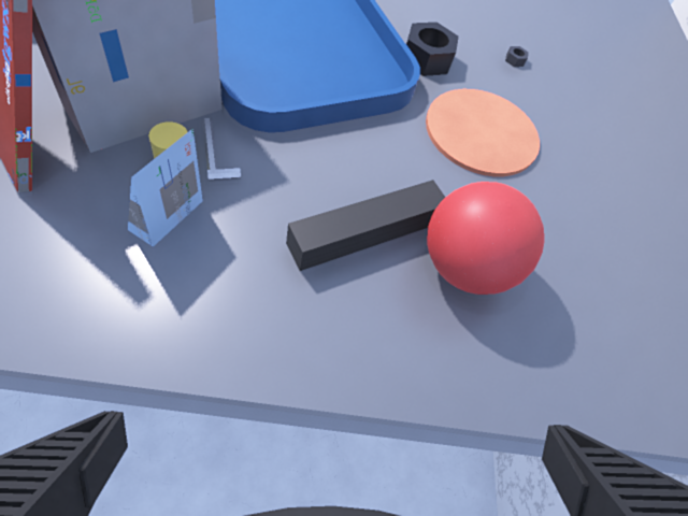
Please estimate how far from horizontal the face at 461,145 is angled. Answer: 0°
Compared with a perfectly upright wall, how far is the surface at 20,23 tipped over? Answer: 0°
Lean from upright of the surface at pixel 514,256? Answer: 40°
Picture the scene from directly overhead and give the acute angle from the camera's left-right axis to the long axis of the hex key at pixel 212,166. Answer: 77°
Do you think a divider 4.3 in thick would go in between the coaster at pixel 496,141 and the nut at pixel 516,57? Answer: No
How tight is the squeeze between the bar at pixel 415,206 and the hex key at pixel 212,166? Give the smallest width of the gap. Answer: 2.1 in
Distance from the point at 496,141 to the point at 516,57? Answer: 4.0 in
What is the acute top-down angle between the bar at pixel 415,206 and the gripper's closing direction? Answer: 28°
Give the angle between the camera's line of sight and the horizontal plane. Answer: 57°
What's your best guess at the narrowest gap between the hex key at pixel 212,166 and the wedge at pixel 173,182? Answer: 0.5 in
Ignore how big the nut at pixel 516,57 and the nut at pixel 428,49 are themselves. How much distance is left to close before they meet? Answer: 2.0 in
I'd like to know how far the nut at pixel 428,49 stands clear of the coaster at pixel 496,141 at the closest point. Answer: 0.9 in
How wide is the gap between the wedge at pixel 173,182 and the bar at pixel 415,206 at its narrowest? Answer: 2.2 in
